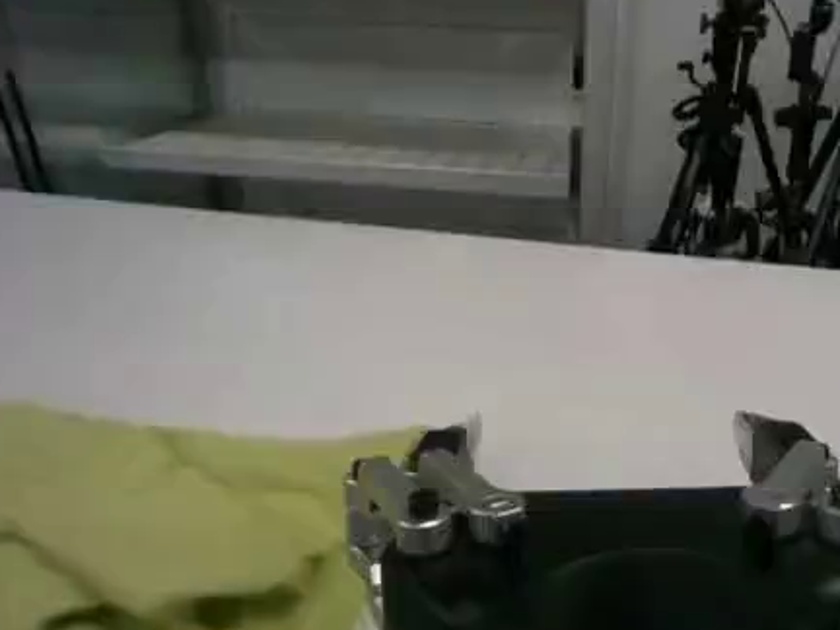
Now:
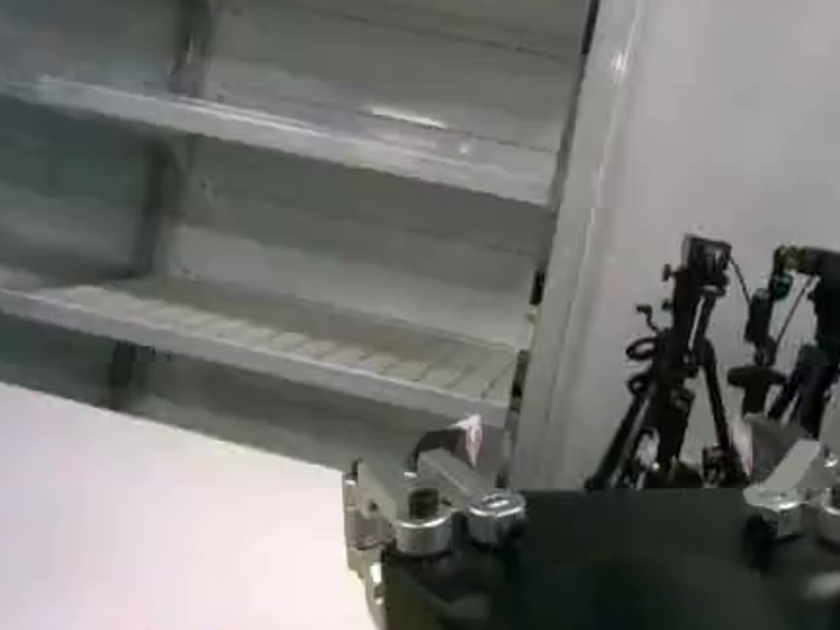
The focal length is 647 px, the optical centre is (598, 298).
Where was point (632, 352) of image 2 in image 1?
[679, 113]
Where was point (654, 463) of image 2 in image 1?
[710, 212]
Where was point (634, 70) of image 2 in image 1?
out of view
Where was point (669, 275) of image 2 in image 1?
[707, 25]
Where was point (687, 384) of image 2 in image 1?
[735, 129]
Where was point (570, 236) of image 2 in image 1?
[600, 2]
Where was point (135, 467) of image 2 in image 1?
[281, 252]
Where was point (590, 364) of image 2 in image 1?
[639, 127]
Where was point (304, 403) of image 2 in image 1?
[382, 211]
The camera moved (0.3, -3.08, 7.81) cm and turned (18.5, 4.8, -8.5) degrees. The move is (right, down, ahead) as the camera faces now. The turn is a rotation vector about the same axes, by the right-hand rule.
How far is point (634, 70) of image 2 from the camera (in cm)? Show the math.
Match in image 1: out of view, so can't triangulate
Depth ≈ 146.3 cm
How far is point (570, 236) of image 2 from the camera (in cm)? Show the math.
Match in image 1: (600, 2)
Lens distortion: small
Without the rotation = (600, 2) rotated by (-18.5, -4.8, 8.5) degrees = (573, 228)
Shift in y = 228 - 236 = -8 px, too small to triangulate
Depth ≈ 137.9 cm
